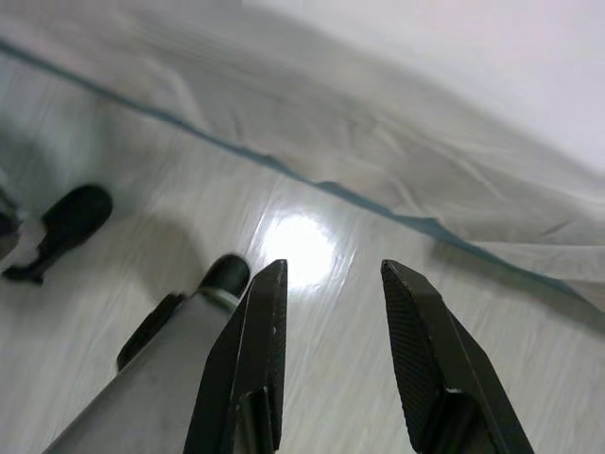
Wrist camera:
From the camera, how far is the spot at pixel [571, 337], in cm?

77.6 cm.

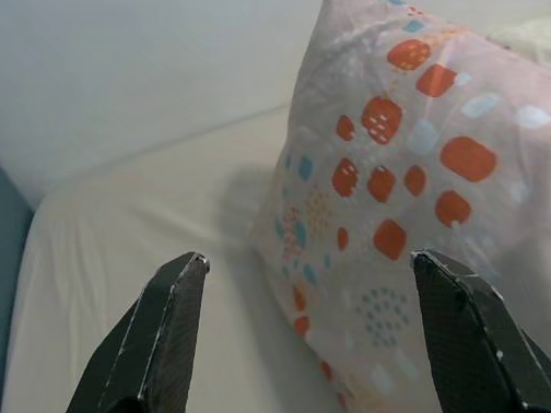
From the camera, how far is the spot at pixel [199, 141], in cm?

88.9 cm.

